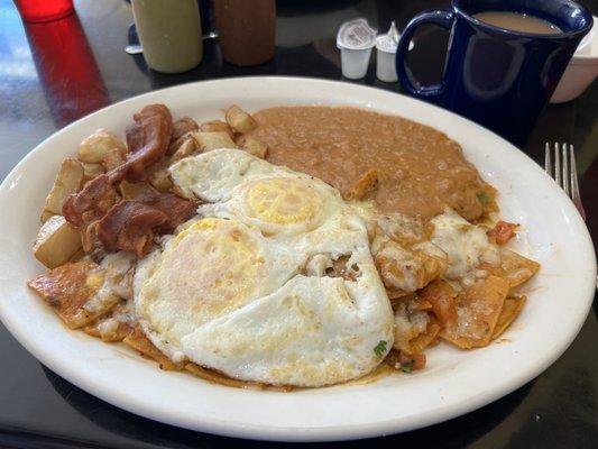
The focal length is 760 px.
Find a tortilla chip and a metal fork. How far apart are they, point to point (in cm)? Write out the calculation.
Tortilla chip: at (73, 292), depth ≈ 43.8 cm
Metal fork: at (564, 172), depth ≈ 51.2 cm
Offset across the image ≈ 31.7 cm
Depth offset = 51.2 − 43.8 = 7.4 cm
Distance = √(offset across the image² + depth offset²) = √(31.7² + 7.4²) = 32.6 cm
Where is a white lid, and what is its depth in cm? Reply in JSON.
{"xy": [356, 35], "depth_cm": 61.8}
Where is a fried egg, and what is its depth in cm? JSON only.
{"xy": [265, 277], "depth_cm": 42.9}
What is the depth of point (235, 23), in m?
0.624
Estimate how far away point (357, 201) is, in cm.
48.9
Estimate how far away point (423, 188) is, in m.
0.499
